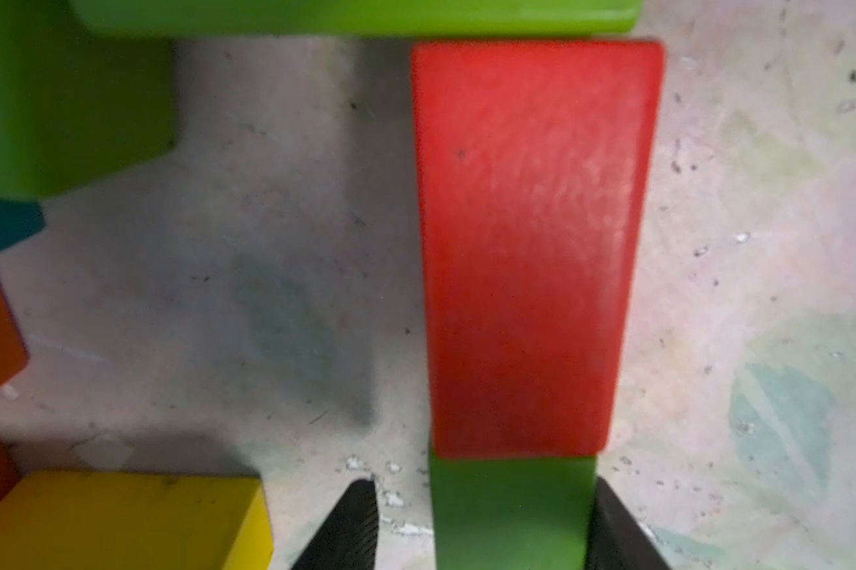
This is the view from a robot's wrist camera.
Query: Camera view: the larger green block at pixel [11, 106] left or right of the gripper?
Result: Looks like left.
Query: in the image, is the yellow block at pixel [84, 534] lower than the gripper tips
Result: Yes.
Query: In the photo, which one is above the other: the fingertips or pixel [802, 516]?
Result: In the photo, the fingertips are above pixel [802, 516].
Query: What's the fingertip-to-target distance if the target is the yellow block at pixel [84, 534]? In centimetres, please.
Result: Estimated at 9.1 centimetres.
